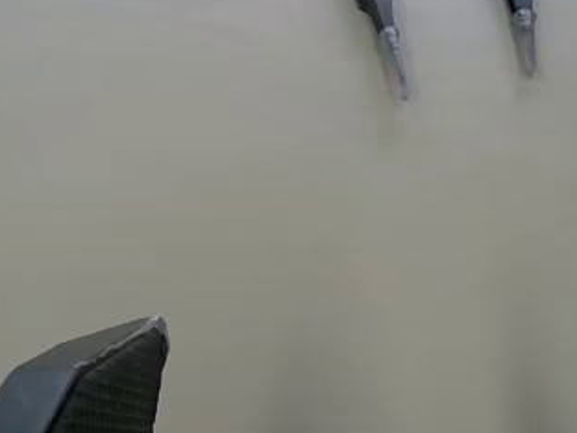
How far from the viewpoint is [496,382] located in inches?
5.19

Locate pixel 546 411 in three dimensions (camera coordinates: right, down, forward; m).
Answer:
(0.047, 0.036, 0.128)

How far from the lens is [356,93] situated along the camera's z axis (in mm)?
176

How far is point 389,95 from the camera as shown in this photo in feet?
0.577

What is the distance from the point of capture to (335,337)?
136 mm

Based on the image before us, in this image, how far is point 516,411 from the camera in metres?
0.129

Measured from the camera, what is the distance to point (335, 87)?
0.578 ft

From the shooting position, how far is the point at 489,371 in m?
0.133

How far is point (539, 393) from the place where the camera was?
130 mm

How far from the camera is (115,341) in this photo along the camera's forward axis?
0.087 meters
